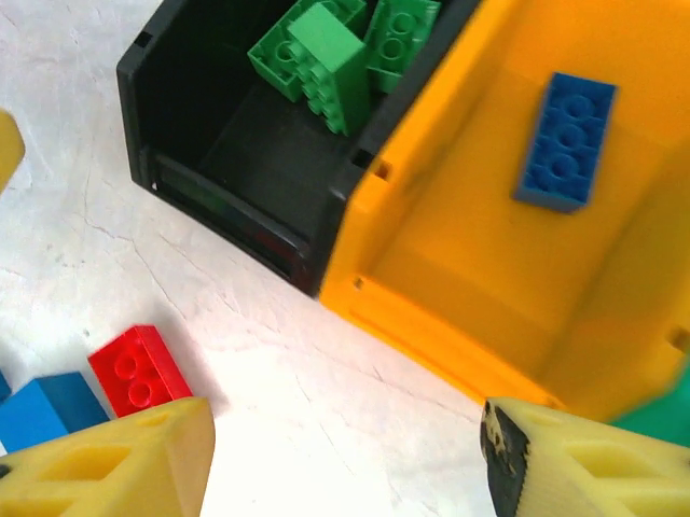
> To avoid crossing, the arm entering from the image's right edge should take which object, the blue square brick at pixel [556, 182] or the green lego at pixel [329, 54]?
the blue square brick
> If the blue square brick at pixel [556, 182] were pushed directly toward the centre of the photo, which way would it move in the image, left or right?
left
> Measuring distance in pixels from the image's bottom edge, which of the blue square brick at pixel [556, 182] or the small green brick at pixel [272, 61] is farther?
the small green brick
> Would a gripper starting at the left edge of the image have less or more risk of hitting the orange bin at pixel [535, 304] than one at the right edge?
less
